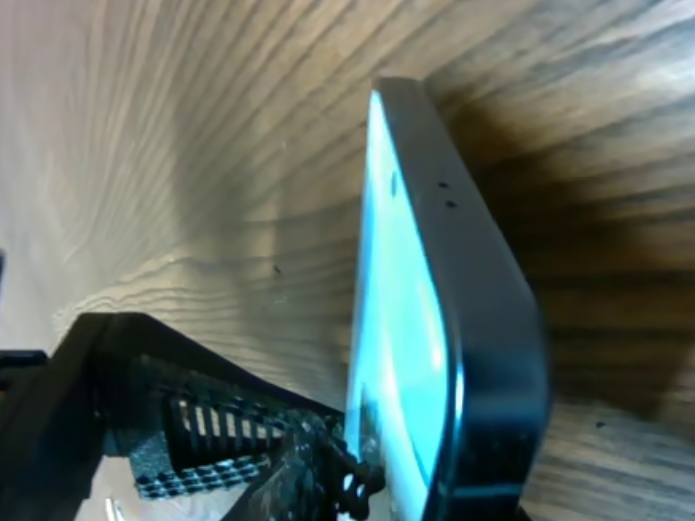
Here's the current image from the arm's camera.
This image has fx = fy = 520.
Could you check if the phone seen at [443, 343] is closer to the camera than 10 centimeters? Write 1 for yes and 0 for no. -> 1
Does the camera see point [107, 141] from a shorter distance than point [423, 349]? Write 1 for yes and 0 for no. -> 0
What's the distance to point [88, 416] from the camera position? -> ~15 centimeters
